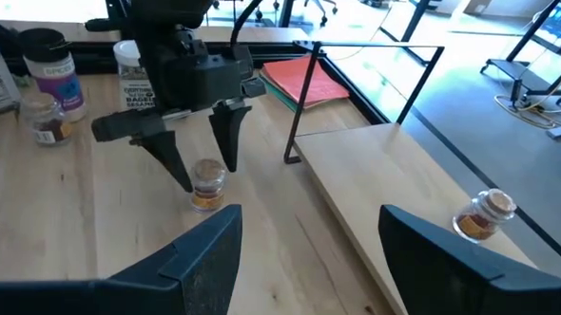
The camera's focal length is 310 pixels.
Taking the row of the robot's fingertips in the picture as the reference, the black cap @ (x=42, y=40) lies above it.
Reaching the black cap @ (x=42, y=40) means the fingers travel 291 mm to the left, 66 mm up and 285 mm forward.
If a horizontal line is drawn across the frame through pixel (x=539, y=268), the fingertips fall above it.
